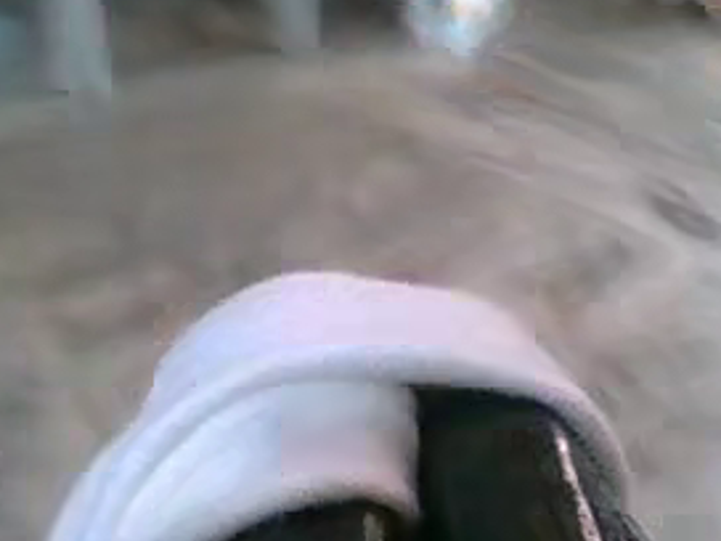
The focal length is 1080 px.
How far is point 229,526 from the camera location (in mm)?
63

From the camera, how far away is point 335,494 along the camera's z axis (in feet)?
0.217

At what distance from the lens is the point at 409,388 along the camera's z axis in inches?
3.00

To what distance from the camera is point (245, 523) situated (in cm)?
6.3
